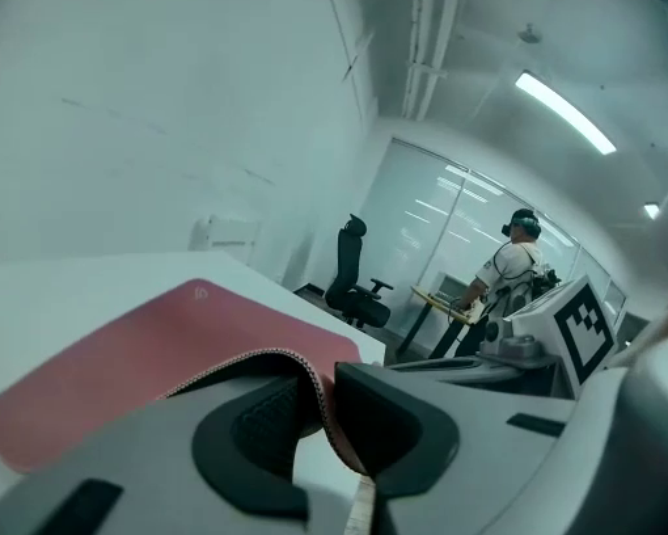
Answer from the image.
* **nearer item, the spot at pixel (309, 209) vs the spot at pixel (451, 189):** spot at pixel (309, 209)
* **Euclidean the spot at pixel (269, 178)–the spot at pixel (451, 189) (cm):** 241.6
* **camera-nearest of the spot at pixel (187, 123) and the spot at pixel (191, 320):** spot at pixel (191, 320)
